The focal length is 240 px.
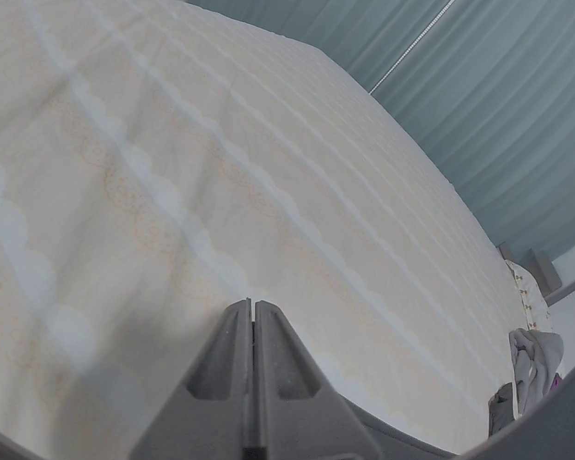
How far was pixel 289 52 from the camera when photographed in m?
0.529

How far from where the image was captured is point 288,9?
109.1cm

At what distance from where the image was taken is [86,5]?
143mm

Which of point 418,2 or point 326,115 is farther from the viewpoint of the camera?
point 418,2

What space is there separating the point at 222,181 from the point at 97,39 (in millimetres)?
199

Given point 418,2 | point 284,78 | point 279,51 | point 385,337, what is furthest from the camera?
point 418,2

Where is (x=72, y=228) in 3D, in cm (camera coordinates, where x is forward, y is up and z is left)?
(8.4, -0.3, 9.6)

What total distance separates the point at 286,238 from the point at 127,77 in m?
0.183

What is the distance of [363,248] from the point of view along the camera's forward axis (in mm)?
227

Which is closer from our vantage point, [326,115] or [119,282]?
[119,282]

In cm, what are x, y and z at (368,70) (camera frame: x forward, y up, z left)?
(113.6, 86.1, -48.0)

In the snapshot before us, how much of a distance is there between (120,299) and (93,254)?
0.024 metres

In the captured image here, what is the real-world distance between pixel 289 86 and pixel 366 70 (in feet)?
3.655

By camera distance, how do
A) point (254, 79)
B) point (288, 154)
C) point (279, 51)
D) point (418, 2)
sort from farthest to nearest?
1. point (418, 2)
2. point (279, 51)
3. point (254, 79)
4. point (288, 154)

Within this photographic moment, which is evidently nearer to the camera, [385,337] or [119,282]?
[119,282]

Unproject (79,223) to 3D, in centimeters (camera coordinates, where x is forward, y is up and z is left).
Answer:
(8.7, -0.1, 9.5)

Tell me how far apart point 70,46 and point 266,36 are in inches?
21.42

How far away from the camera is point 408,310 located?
226 millimetres

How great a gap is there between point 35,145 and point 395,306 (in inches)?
11.42

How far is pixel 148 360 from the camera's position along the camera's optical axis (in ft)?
0.282

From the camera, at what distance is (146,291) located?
98mm

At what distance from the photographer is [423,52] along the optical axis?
0.984 meters

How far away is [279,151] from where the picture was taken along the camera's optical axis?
8.67 inches
